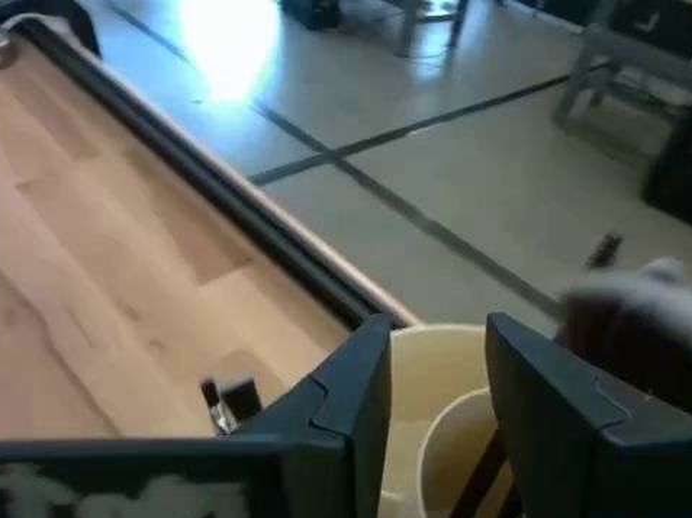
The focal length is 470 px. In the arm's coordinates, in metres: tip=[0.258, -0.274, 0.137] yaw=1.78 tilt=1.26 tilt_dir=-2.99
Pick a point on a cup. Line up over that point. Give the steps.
Cup: at (433, 436)
Going straight down, the gripper lands at: (420, 418)
Gap right in the picture ~ 0.003 m
Gap up in the picture ~ -0.004 m
Picture right, in the arm's axes = (cos(yaw), sin(yaw)) = (cos(1.78), sin(1.78)) = (-0.208, 0.978)
Picture up, in the arm's axes = (-sin(yaw), cos(yaw)) = (-0.978, -0.208)
Move = gap right * picture right + gap up * picture up = 0.003 * (-0.208, 0.978) + (-0.004) * (-0.978, -0.208) = (0.003, 0.004) m
New position = tip + move = (0.258, -0.274) + (0.003, 0.004) = (0.261, -0.270) m
Distance to move = sqrt(0.003**2 + 0.004**2) = 0.005 m
Lined up to begin with (within 0.02 m)? 0.005 < 0.02, so yes
